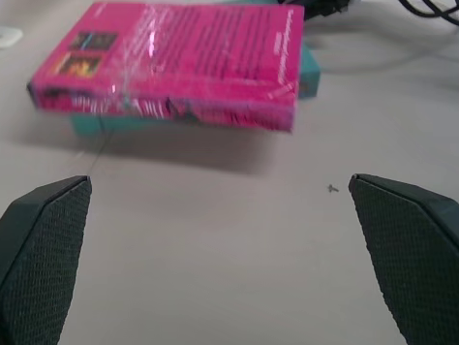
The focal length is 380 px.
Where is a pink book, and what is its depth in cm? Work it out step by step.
Pixel: (214, 64)
Edges: (55, 49), (298, 69)
Apparent size = √((298 - 55)² + (69 - 49)²) = 244 px
True size ≈ 21.3 cm
Distance = focal length · true size / apparent size = 380 · 21.3 / 244 = 33.2 cm
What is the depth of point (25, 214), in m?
0.072
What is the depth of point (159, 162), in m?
0.324
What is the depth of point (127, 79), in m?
0.302
